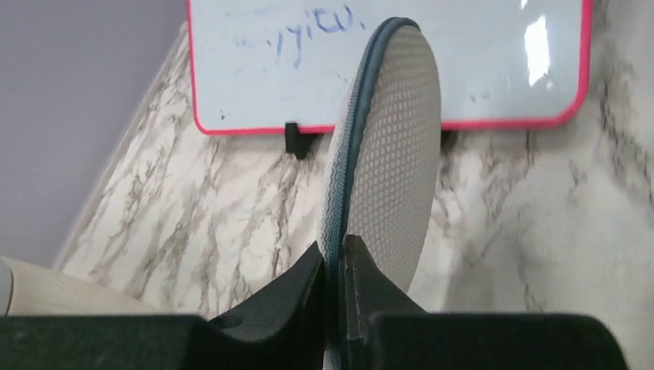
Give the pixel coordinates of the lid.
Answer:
(378,33)

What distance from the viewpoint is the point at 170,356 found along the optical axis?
1.28 inches

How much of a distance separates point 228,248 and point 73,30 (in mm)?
465

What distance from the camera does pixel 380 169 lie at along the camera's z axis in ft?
0.483

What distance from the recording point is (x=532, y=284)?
26.4cm

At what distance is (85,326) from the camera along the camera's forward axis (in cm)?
3.5

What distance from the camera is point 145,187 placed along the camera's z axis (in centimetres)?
59.3

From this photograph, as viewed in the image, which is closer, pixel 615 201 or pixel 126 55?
pixel 615 201

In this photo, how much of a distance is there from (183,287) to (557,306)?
1.197 feet

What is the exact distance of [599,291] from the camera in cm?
24.1

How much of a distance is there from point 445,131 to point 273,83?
18.3cm

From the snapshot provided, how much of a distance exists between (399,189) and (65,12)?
2.272 feet

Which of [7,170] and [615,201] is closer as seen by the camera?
[615,201]

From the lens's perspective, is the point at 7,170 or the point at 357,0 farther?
the point at 7,170

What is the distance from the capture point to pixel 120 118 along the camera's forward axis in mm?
718

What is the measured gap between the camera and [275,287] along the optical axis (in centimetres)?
9.5

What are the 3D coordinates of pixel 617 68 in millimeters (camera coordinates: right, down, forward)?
(217, -87, 295)

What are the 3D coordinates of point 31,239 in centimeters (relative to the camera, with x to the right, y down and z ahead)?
(-42.6, 7.9, 62.7)
